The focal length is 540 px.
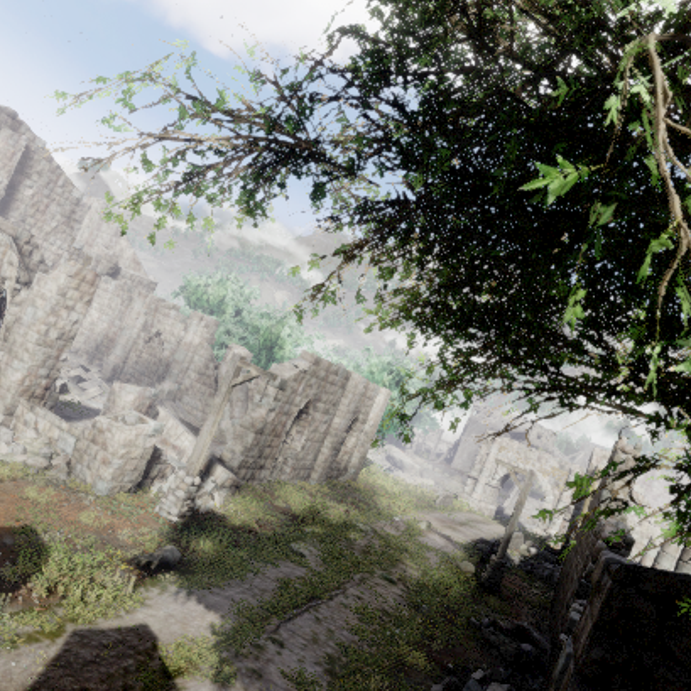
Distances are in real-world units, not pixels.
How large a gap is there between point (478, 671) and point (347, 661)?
336cm

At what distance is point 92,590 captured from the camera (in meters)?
9.44

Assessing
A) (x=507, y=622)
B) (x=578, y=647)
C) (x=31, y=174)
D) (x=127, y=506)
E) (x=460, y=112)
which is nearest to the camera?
(x=460, y=112)

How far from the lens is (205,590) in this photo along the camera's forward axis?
1102 cm

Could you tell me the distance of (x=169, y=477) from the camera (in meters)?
16.6

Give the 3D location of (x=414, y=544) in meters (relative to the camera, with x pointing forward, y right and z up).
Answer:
(22.46, 2.67, -8.08)

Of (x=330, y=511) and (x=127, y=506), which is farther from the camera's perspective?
(x=330, y=511)

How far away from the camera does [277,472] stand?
24.4 m

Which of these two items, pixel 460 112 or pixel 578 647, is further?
pixel 578 647

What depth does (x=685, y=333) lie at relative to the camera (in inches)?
107

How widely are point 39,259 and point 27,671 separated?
59.1 ft

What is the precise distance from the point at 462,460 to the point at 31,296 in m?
72.6

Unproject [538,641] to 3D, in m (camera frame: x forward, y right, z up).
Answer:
(15.49, 5.14, -8.06)

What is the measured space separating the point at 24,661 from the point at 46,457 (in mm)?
8085

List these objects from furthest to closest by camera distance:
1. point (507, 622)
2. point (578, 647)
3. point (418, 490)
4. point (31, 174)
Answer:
1. point (418, 490)
2. point (31, 174)
3. point (507, 622)
4. point (578, 647)

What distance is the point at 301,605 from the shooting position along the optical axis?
12521mm

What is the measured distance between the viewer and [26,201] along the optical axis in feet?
96.2

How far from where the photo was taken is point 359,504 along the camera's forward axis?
26.2 meters

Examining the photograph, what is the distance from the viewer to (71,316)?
16539 millimetres

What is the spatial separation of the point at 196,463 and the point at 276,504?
651 cm

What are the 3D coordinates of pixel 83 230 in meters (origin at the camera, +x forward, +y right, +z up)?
(43.38, -22.19, 9.67)

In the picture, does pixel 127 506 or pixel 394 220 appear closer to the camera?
pixel 394 220

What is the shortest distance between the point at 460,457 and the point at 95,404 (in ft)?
214
